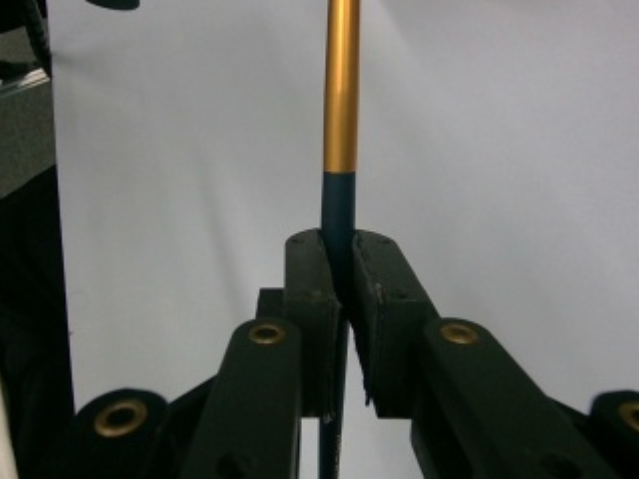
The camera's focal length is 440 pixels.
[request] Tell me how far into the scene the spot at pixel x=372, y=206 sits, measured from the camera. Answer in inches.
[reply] 9.2
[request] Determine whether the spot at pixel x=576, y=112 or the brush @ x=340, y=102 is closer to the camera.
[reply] brush @ x=340, y=102
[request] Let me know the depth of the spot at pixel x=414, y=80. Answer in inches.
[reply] 10.2
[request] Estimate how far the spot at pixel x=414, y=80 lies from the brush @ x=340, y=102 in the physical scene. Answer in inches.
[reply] 8.0
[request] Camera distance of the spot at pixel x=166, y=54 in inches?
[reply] 11.8
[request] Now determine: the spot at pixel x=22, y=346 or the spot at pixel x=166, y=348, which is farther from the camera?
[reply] spot at pixel x=22, y=346
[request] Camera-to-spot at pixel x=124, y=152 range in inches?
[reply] 10.7
